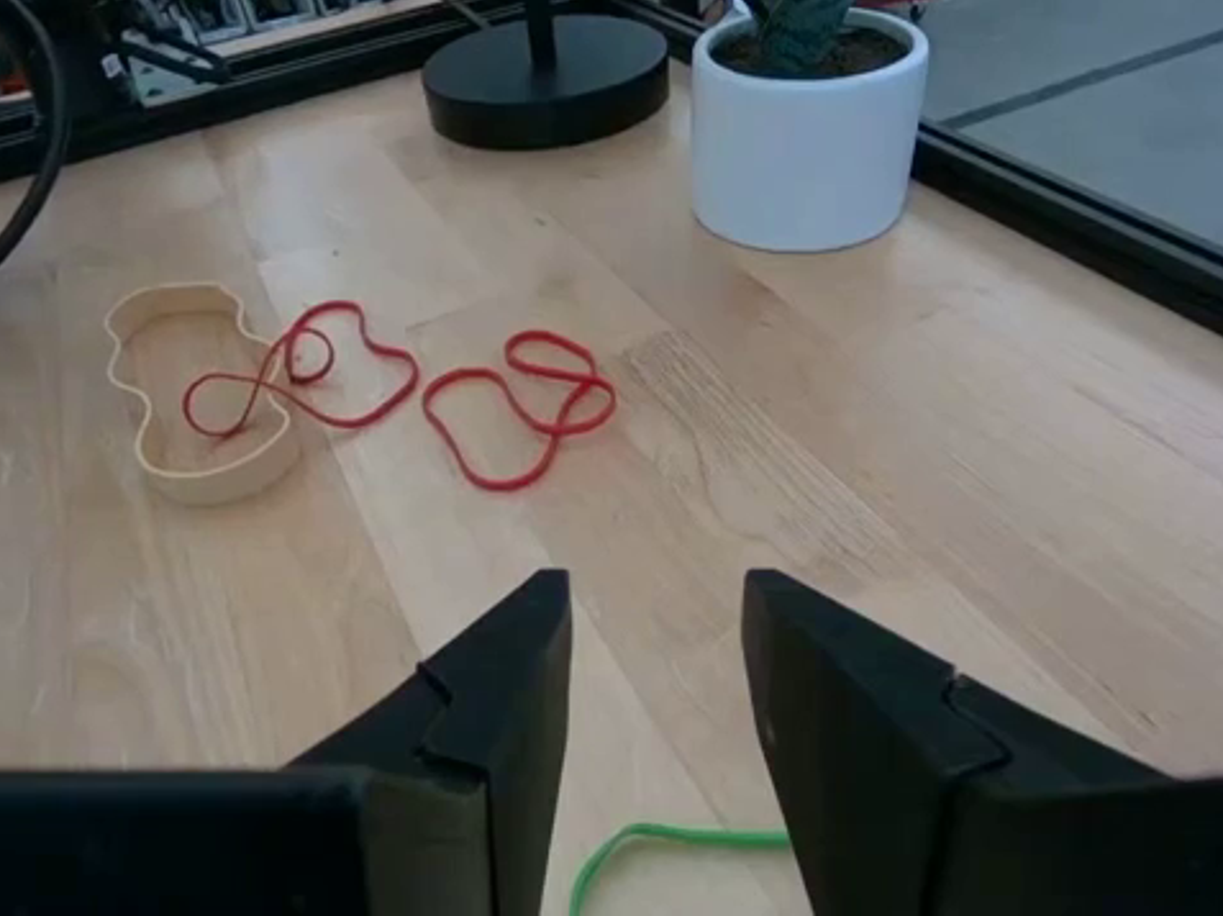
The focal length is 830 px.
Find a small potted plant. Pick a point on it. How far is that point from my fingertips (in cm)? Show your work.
Where the fingertips would meet: pixel (653, 601), depth ≈ 10.9 cm
Small potted plant: pixel (811, 67), depth ≈ 34.4 cm
Ahead = object depth − fingertip depth = 34.4 − 10.9 = 23.5 cm
Right of the fingertips ≈ 8.9 cm
Down from the fingertips ≈ -18.2 cm
Total distance = √(ahead² + right² + down²) = √(23.5² + 8.9² + (-18.2)²) = 31.0 cm
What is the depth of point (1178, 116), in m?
2.182
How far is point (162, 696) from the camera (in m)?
0.235
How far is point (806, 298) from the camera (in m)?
0.340
